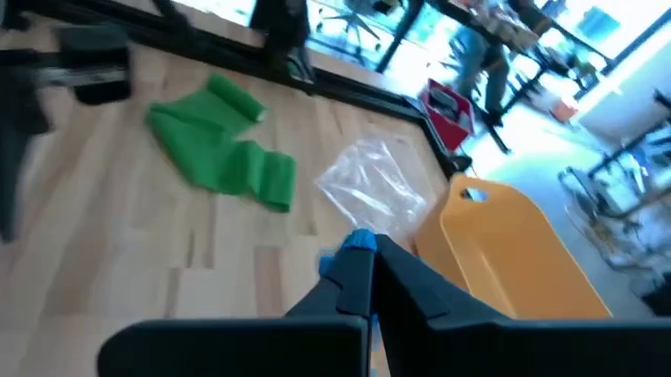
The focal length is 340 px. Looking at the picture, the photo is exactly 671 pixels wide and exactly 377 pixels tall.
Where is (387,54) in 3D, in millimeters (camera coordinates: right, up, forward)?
(362, 1078, 2708)

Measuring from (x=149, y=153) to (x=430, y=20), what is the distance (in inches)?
130.73

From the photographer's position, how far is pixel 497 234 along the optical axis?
0.56 metres

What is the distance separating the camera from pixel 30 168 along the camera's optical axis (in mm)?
340

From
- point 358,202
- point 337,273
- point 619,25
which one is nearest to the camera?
point 337,273

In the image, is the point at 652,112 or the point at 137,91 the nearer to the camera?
the point at 137,91

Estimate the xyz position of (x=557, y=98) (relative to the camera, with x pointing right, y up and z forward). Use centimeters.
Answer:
(256.3, 108.1, 400.8)

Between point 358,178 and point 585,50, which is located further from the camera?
point 585,50

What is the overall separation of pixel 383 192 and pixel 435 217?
4.62 inches

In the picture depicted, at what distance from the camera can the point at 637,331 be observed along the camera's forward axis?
0.115ft

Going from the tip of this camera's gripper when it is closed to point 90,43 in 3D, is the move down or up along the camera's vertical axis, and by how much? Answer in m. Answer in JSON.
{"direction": "up", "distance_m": 0.098}

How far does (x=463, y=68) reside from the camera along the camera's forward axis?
126.09 inches

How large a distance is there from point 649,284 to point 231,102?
340.2 centimetres

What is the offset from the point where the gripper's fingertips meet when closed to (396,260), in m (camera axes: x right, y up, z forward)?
(0.003, 0.001, -0.025)

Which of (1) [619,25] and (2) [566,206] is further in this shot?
(1) [619,25]

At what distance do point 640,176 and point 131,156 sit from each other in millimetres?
4792

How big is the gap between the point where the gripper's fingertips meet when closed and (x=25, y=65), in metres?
0.20

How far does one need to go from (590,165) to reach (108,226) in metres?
4.66

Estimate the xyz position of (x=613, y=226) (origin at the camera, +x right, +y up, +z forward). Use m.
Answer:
(2.529, -0.347, 3.126)

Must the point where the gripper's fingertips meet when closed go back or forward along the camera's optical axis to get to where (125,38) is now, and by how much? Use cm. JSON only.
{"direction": "forward", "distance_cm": 7.9}

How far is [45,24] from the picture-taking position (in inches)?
18.53

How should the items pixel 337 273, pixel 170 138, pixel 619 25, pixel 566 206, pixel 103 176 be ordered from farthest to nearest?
pixel 619 25 → pixel 566 206 → pixel 170 138 → pixel 103 176 → pixel 337 273

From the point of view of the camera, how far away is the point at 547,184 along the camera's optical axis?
3.08 metres

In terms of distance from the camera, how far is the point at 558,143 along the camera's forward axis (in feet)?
12.85

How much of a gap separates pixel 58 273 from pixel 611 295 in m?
3.07

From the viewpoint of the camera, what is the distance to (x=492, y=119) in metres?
3.37

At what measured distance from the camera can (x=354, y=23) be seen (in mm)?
2967
